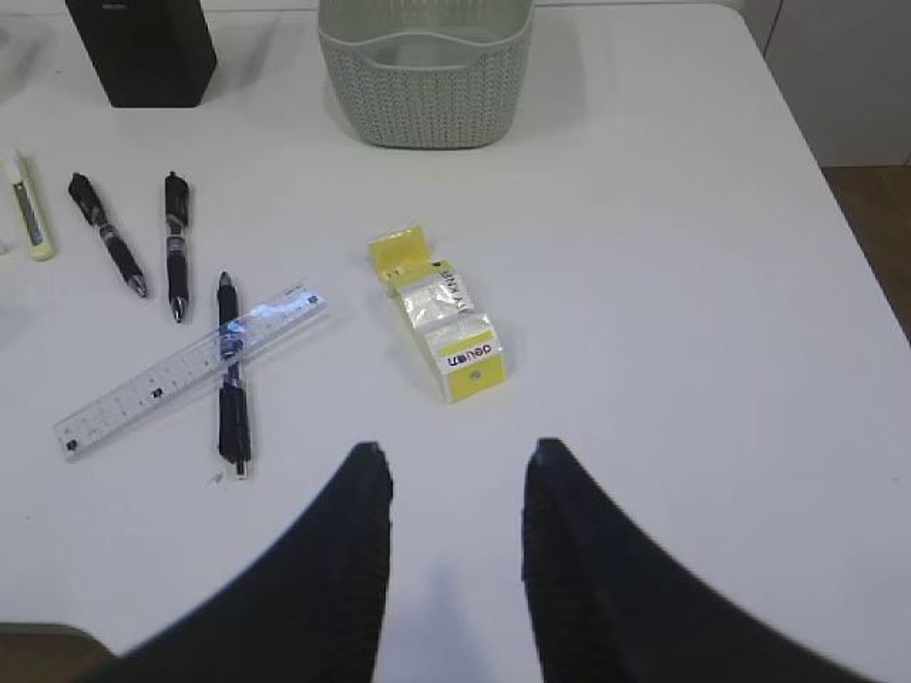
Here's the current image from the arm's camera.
In the camera image, if the gripper moves a little to the right, is it moving toward or away from the ruler near (245, 335)?
(A) toward
(B) away from
Answer:
B
Hit the ruler near (245, 335) sideways toward the farthest side edge of the frame. Which way is that, left or right?
(A) left
(B) right
Answer:
B
